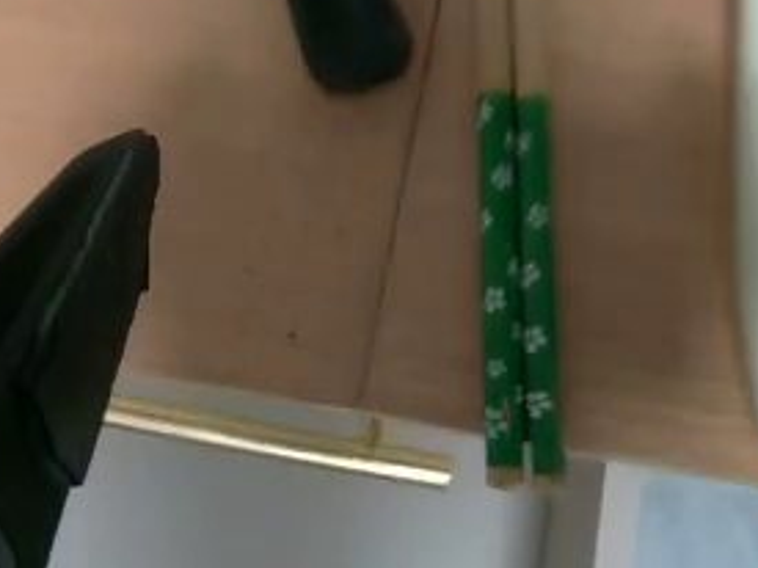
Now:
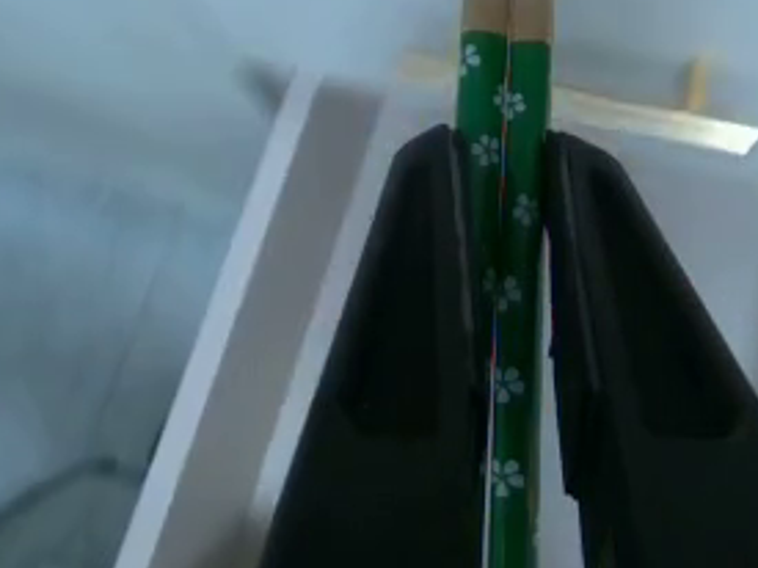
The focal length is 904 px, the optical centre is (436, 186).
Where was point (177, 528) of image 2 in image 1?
out of view
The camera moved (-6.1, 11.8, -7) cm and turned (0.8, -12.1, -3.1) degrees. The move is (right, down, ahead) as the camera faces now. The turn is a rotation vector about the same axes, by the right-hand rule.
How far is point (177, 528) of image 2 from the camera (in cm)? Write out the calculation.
In image 1: out of view, so can't triangulate
Depth ≈ 49.5 cm
